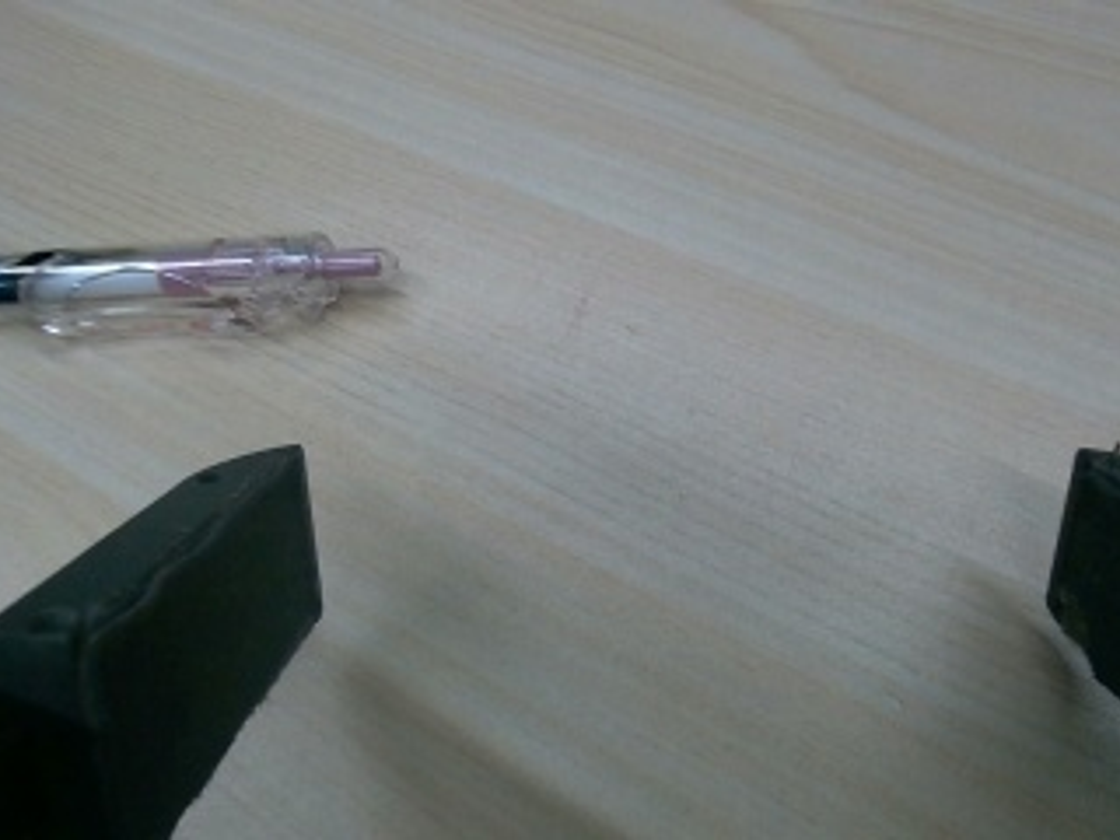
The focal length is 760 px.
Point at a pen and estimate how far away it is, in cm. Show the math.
Pixel: (225, 288)
Edge pixels: (133, 251), (138, 332)
Apparent size = √((138 - 133)² + (332 - 251)²) = 81 px
True size ≈ 1.3 cm
Distance from the camera = focal length × true size / apparent size = 760 × 1.3 / 81 = 12.2 cm
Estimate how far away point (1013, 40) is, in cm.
15.5
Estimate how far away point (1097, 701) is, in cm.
9.5
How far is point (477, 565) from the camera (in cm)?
10.7
